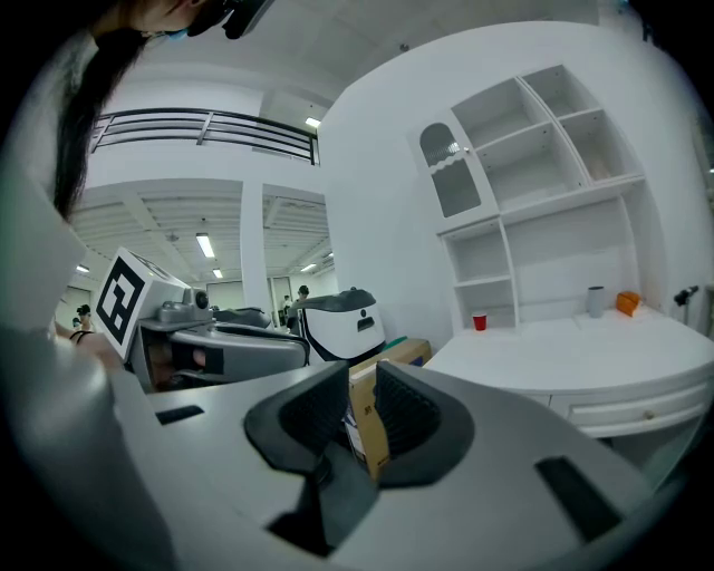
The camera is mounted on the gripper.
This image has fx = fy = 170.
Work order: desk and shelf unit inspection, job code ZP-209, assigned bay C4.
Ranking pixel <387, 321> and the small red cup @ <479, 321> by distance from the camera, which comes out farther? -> Pixel <387, 321>.
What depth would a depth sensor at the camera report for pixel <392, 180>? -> 1203 mm.
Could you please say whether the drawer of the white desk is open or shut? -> The drawer is shut.
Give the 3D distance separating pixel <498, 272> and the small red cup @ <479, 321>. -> 294 mm.
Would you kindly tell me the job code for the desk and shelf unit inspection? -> The job code is ZP-209.
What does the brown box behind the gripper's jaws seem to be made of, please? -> Cardboard
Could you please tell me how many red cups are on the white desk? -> Just one
